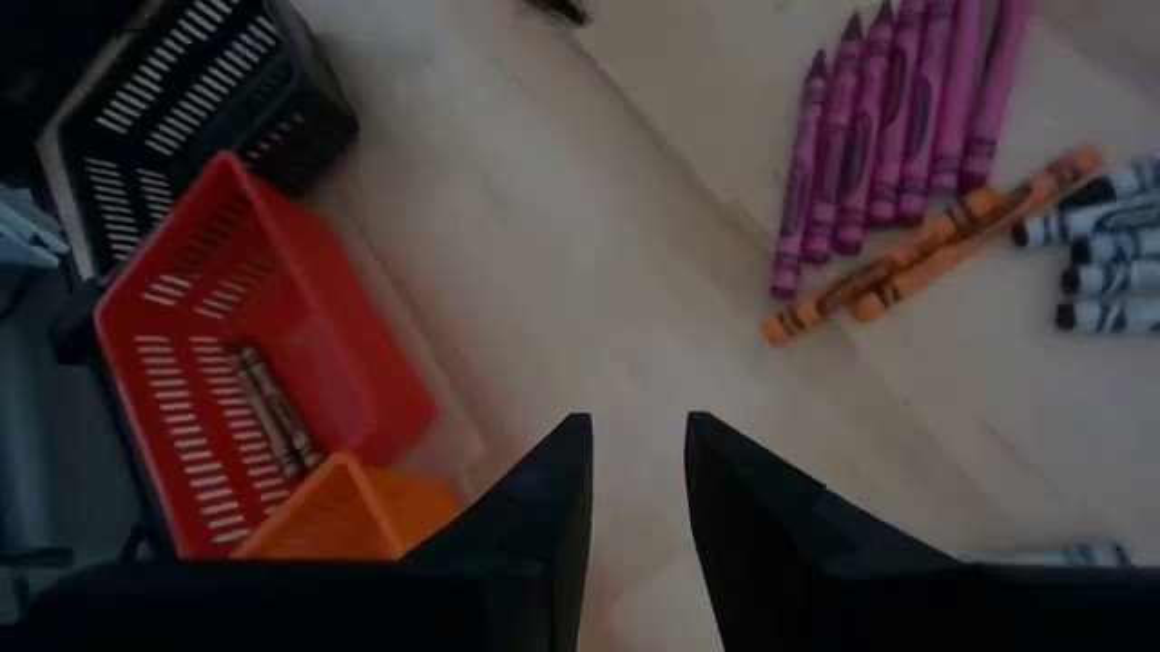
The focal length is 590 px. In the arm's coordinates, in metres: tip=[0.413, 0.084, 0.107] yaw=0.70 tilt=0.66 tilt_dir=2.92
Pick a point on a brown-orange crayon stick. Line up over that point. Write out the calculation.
Brown-orange crayon stick: pixel (1057, 180)
Spot straight below the gripper: (749, 425)
Offset right in the picture ≈ 0.097 m
Offset up in the picture ≈ 0.075 m
Picture right, in the arm's axes = (cos(yaw), sin(yaw)) = (cos(0.70), sin(0.70)) = (0.765, 0.644)
Picture up, in the arm's axes = (-sin(yaw), cos(yaw)) = (-0.644, 0.765)
Move = offset right × picture right + offset up × picture up = 0.097 × (0.765, 0.644) + 0.075 × (-0.644, 0.765) = (0.026, 0.120) m
Goal = tip + move = (0.413, 0.084) + (0.026, 0.120) = (0.439, 0.204) m
Length of the move = √(0.026² + 0.120²) = 0.123 m
Lined up already (within 0.02 m)? 0.123 ≥ 0.02, so no
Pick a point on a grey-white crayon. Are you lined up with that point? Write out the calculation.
Grey-white crayon: pixel (1057, 227)
Spot straight below the gripper: (749, 425)
Offset right in the picture ≈ 0.095 m
Offset up in the picture ≈ 0.060 m
Picture right, in the arm's axes = (cos(yaw), sin(yaw)) = (cos(0.70), sin(0.70)) = (0.765, 0.644)
Picture up, in the arm's axes = (-sin(yaw), cos(yaw)) = (-0.644, 0.765)
Move = offset right × picture right + offset up × picture up = 0.095 × (0.765, 0.644) + 0.060 × (-0.644, 0.765) = (0.034, 0.107) m
Goal = tip + move = (0.413, 0.084) + (0.034, 0.107) = (0.447, 0.191) m
Length of the move = √(0.034² + 0.107²) = 0.112 m
Lined up (within 0.02 m)? 0.112 ≥ 0.02, so no
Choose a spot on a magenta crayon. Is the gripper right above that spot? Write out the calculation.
Magenta crayon: pixel (803, 171)
Spot straight below the gripper: (749, 425)
Offset right in the picture ≈ 0.024 m
Offset up in the picture ≈ 0.090 m
Picture right, in the arm's axes = (cos(yaw), sin(yaw)) = (cos(0.70), sin(0.70)) = (0.765, 0.644)
Picture up, in the arm's axes = (-sin(yaw), cos(yaw)) = (-0.644, 0.765)
Move = offset right × picture right + offset up × picture up = 0.024 × (0.765, 0.644) + 0.090 × (-0.644, 0.765) = (-0.040, 0.084) m
Goal = tip + move = (0.413, 0.084) + (-0.040, 0.084) = (0.373, 0.168) m
Length of the move = √((-0.040)² + 0.084²) = 0.093 m
Lined up (within 0.02 m)? 0.093 ≥ 0.02, so no
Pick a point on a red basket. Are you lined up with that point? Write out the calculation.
Red basket: pixel (240, 274)
Spot straight below the gripper: (749, 425)
Offset right in the picture ≈ -0.248 m
Offset up in the picture ≈ 0.077 m
Picture right, in the arm's axes = (cos(yaw), sin(yaw)) = (cos(0.70), sin(0.70)) = (0.765, 0.644)
Picture up, in the arm's axes = (-sin(yaw), cos(yaw)) = (-0.644, 0.765)
Move = offset right × picture right + offset up × picture up = -0.248 × (0.765, 0.644) + 0.077 × (-0.644, 0.765) = (-0.239, -0.101) m
Goal = tip + move = (0.413, 0.084) + (-0.239, -0.101) = (0.174, -0.017) m
Length of the move = √((-0.239)² + (-0.101)²) = 0.259 m
Lined up (within 0.02 m)? 0.259 ≥ 0.02, so no
